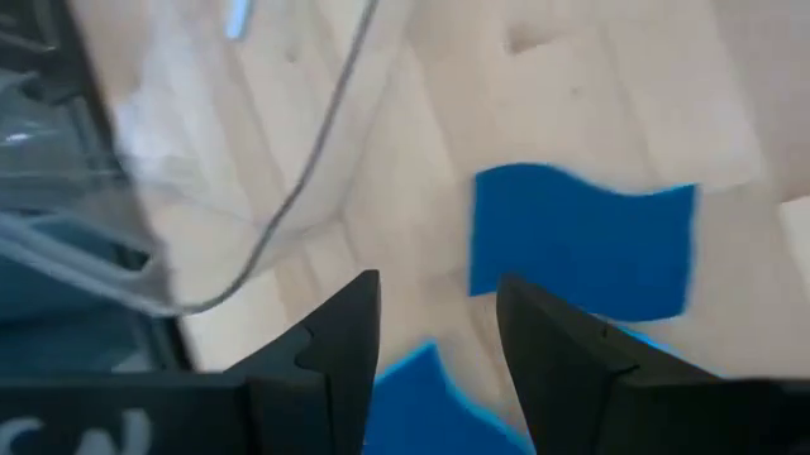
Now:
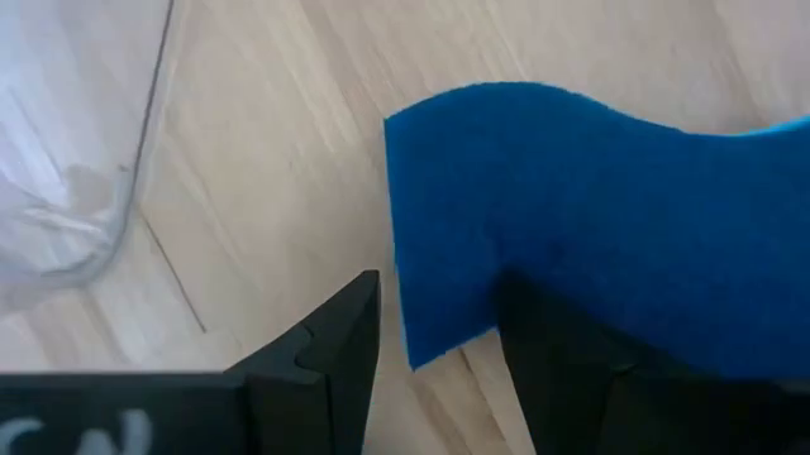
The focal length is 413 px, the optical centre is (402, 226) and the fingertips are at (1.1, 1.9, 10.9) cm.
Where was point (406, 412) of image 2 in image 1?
[464, 326]
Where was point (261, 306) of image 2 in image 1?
[396, 264]
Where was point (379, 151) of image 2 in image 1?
[466, 188]
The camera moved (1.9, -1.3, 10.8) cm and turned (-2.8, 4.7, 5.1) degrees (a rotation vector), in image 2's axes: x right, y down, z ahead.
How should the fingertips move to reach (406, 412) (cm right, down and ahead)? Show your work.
In image 1: (464, 326)
Lens distortion: small
Without the rotation = (464, 326) rotated by (2.8, -4.7, -5.1) degrees = (437, 300)
Shift in y = 300 - 412 = -112 px
Pixels from centre = 300 - 226 = 74 px
Depth = (focal length * move down - pixels from centre * move ahead) / shift = (413 * (-1.3) - 74 * 10.8) / (-112) = (-536.9 - 799.2) / (-112) = -1336.1 / (-112) = 11.9 cm
Right of the camera = (x - centre x) * depth / focal length = (406 - 402) * 11.9 / 413 = 0.1 cm
Down from the camera = (y - centre y) * depth / focal length = (412 - 226) * 11.9 / 413 = 5.4 cm
From the fingertips = (right, down, depth) - fingertips = (0.1, 5.4, 11.9) - (1.1, 1.9, 10.9) = (-1.0, 3.5, 1.0) cm
Between the fingers? no
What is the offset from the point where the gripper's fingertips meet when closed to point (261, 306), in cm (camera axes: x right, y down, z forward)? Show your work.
In image 1: (396, 264)
Lens distortion: small
Without the rotation = (396, 264) rotated by (2.8, -4.7, -5.1) degrees = (365, 246)
Shift in x = 365 - 261 = 104 px
Pixels from centre = 365 - 402 = -37 px
Depth = (focal length * move right - pixels from centre * move ahead) / shift = (413 * 1.9 - (-37) * 10.8) / 104 = (784.7 - (-399.6)) / 104 = 1184.3 / 104 = 11.4 cm
Right of the camera = (x - centre x) * depth / focal length = (261 - 402) * 11.4 / 413 = -3.9 cm
Down from the camera = (y - centre y) * depth / focal length = (306 - 226) * 11.4 / 413 = 2.2 cm
From the fingertips = (right, down, depth) - fingertips = (-3.9, 2.2, 11.4) - (1.1, 1.9, 10.9) = (-5.0, 0.3, 0.5) cm
Between the fingers? maybe
